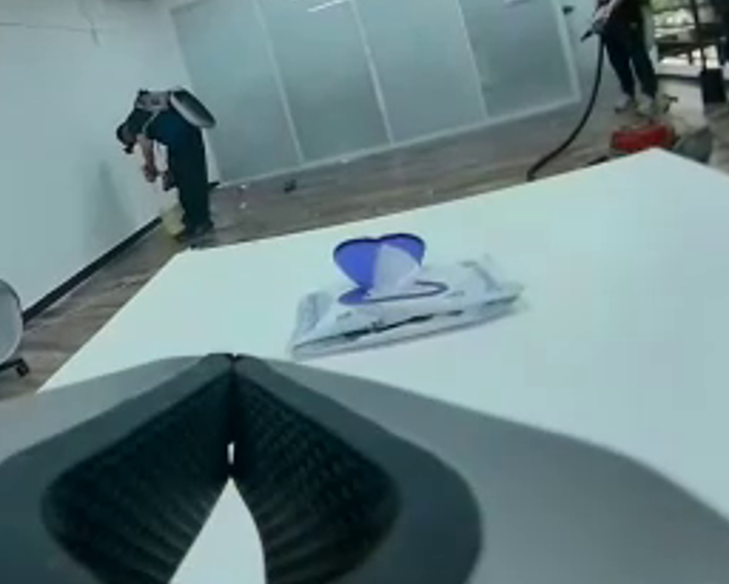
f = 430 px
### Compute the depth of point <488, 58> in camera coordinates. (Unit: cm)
Looks like 410.5 cm.

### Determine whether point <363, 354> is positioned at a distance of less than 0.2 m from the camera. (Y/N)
N

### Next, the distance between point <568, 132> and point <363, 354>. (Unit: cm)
I get 379.9 cm.

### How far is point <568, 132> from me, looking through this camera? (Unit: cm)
Around 351.5 cm.

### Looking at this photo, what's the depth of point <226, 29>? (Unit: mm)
The depth is 4004 mm.

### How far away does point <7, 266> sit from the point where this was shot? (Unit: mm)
I'd say 2149 mm.

